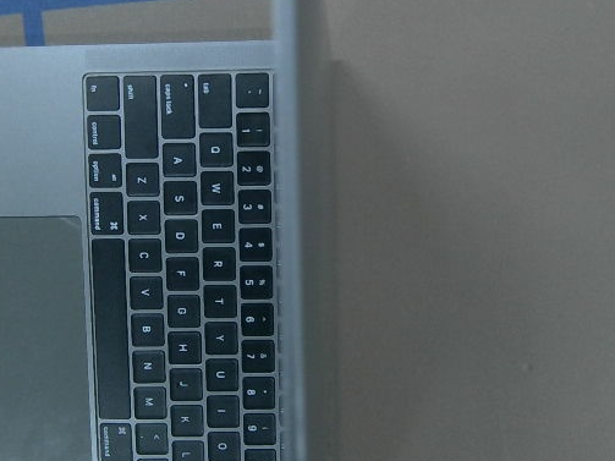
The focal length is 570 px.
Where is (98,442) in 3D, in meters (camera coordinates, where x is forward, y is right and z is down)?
(0.301, -0.111, 0.112)

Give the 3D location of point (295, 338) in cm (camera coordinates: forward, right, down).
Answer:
(18.0, -0.4, 3.4)

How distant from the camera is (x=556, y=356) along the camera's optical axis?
11.56 inches

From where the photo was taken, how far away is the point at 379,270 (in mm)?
294

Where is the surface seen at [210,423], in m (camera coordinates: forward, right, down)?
(0.297, -0.050, 0.101)

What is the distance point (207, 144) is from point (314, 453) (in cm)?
16.1

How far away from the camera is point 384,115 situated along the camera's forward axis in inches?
11.33

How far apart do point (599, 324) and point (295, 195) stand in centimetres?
20.9

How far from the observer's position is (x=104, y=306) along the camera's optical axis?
0.962 feet

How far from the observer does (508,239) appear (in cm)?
29.0

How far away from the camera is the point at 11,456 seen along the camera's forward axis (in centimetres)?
30.2

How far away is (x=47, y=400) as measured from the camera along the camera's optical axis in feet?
0.981

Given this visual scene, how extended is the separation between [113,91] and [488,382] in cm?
24.3

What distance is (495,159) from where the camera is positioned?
0.287m

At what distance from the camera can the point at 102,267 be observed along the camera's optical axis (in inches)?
11.48

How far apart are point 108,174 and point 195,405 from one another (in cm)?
12.8

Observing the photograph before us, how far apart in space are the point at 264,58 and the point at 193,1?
48 millimetres

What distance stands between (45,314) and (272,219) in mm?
128
